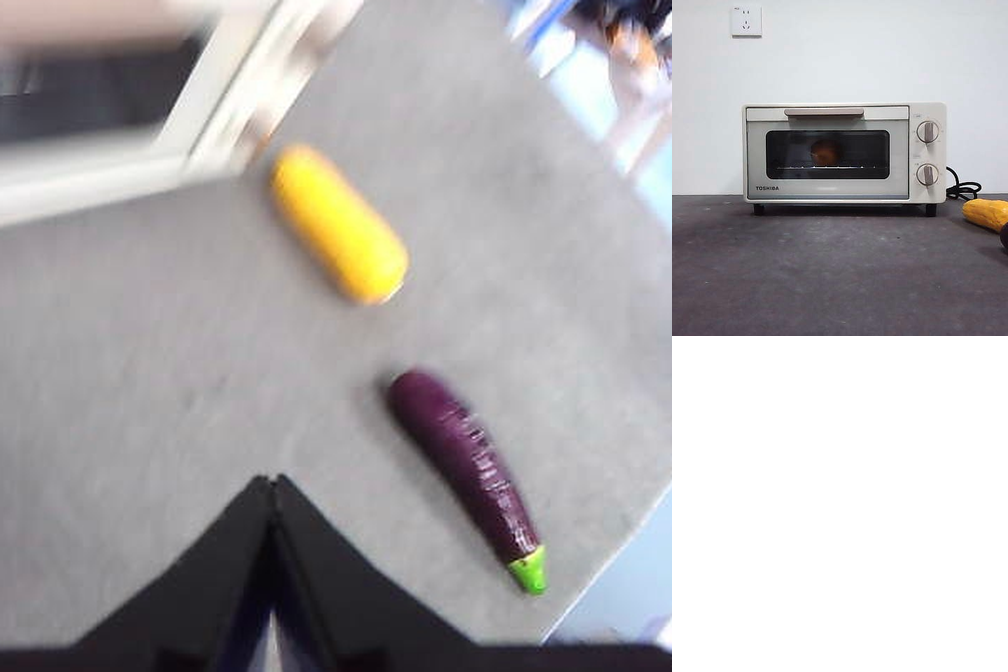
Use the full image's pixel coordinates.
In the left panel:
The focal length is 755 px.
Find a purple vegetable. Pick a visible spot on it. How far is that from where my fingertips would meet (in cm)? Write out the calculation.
Where the fingertips would meet: at (275, 530), depth ≈ 12.3 cm
Purple vegetable: at (468, 465), depth ≈ 51.0 cm
Forward = object depth - fingertip depth = 51.0 - 12.3 = 38.7 cm
Right of the fingertips ≈ 13.4 cm
Down from the fingertips ≈ 5.0 cm
Straight-line distance = √(forward² + right² + down²) = √(38.7² + 13.4² + 5.0²) = 41.3 cm
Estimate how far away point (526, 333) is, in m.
0.65
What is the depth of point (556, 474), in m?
0.58
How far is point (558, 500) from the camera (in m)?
0.57
